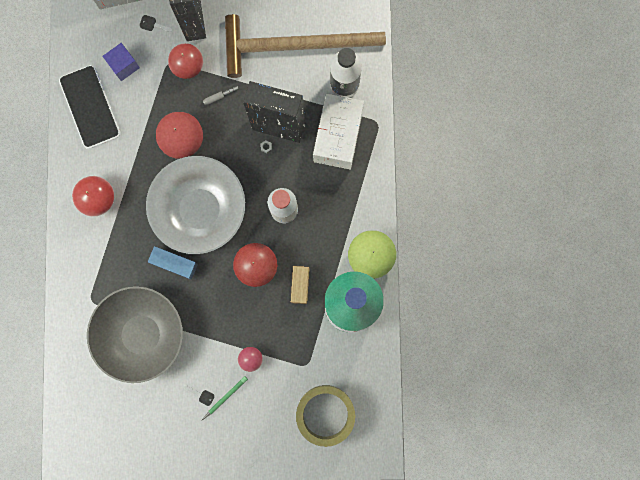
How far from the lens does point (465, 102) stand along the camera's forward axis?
2.532m

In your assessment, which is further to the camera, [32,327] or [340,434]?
[32,327]

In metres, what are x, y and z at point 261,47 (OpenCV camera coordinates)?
(-0.105, -0.346, 1.558)

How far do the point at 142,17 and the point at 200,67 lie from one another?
6.17 inches

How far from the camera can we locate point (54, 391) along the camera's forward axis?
4.952 feet

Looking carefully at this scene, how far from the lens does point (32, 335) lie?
96.83 inches

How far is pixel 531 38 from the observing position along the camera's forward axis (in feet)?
8.379

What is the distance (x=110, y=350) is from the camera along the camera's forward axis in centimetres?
150.2

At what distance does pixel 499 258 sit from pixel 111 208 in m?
1.287

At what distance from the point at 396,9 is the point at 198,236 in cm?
131.3

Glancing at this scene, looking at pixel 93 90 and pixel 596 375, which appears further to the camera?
pixel 596 375

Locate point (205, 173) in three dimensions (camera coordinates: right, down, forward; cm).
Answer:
(-20.3, -11.8, 153.5)

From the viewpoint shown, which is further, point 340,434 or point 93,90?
point 93,90

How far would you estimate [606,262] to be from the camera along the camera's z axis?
8.115 ft

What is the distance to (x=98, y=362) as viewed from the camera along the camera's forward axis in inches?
57.74

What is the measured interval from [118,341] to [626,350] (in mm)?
1535

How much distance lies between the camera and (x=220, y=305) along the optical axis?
152.5cm
